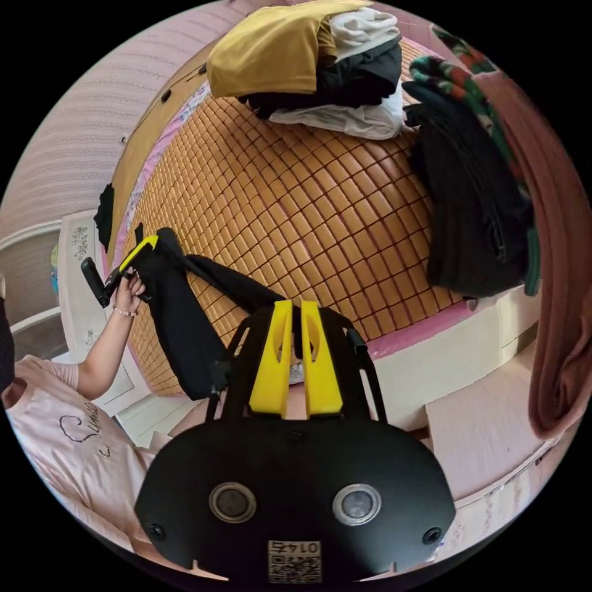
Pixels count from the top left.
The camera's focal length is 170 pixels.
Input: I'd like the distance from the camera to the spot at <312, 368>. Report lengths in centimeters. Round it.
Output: 7
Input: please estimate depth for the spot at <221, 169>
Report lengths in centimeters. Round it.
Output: 26
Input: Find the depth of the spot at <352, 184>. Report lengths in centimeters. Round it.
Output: 19
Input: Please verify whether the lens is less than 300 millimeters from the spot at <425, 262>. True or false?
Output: true
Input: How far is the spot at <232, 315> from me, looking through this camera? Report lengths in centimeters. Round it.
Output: 33
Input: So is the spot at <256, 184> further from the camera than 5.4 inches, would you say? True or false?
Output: true
